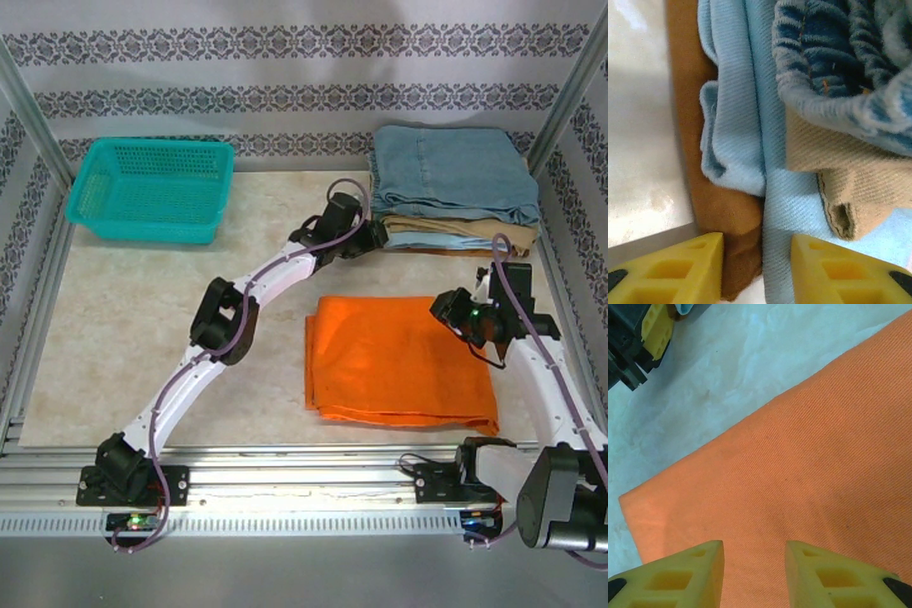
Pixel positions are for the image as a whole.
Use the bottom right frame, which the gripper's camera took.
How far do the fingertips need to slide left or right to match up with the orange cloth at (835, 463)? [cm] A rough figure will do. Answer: 5cm right.
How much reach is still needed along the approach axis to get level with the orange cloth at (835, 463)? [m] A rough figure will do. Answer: 0.07m.
